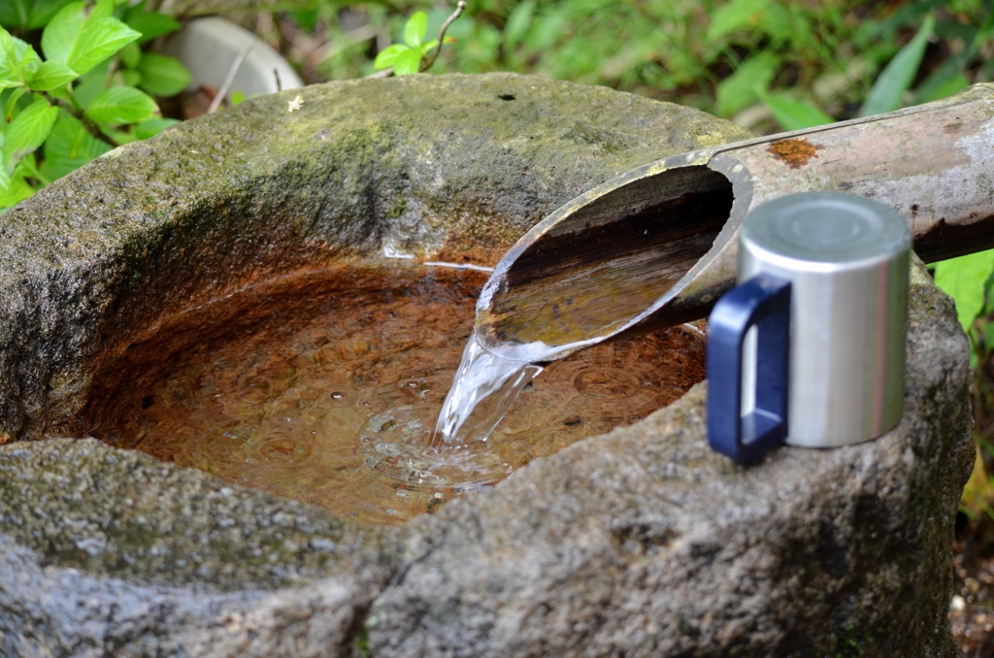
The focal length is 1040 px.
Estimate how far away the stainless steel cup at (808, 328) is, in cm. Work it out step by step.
Opposite edges: (808, 192), (808, 447)
True span ≈ 29.4 cm
Span in pixels = 447 - 192 = 255 px
Distance from the camera = focal length * true span / span in pixels = 1040 * 29.4 / 255 = 119.9 cm
